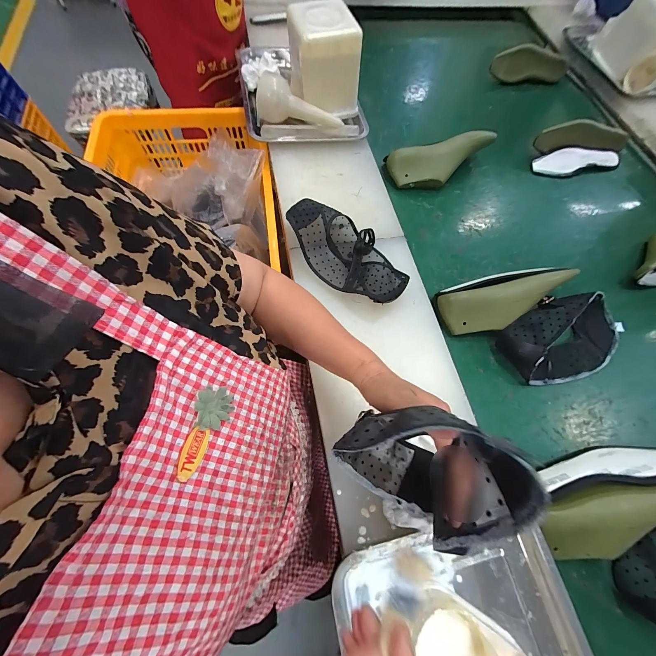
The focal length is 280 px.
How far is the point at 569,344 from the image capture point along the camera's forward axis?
0.558 m

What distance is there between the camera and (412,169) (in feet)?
2.268

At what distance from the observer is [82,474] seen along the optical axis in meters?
0.149

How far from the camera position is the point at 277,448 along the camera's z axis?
0.287 metres

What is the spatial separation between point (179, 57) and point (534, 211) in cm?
112.0

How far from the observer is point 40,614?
0.454ft

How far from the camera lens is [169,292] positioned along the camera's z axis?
221 millimetres

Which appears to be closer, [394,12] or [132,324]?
[132,324]

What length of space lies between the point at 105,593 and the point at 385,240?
1.967 feet

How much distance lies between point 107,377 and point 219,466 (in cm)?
11.6

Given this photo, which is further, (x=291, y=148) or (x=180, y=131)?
(x=180, y=131)

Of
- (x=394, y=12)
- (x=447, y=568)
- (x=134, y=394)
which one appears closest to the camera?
(x=134, y=394)

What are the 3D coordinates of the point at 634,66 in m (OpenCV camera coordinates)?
(0.971, -0.826, 0.878)

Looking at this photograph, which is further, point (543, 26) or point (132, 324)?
point (543, 26)

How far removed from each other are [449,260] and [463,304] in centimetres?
15.3

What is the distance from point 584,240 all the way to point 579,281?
16.5 centimetres

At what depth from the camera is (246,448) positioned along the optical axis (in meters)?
0.254

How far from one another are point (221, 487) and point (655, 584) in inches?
23.88

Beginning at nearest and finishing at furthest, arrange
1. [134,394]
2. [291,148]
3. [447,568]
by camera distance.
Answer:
1. [134,394]
2. [447,568]
3. [291,148]

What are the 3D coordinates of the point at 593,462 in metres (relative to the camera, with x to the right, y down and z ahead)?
(0.435, 0.221, 0.454)

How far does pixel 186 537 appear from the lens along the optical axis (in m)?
0.203

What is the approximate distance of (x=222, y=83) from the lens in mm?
902

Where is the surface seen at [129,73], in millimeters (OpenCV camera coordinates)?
(-817, -1046, 1142)
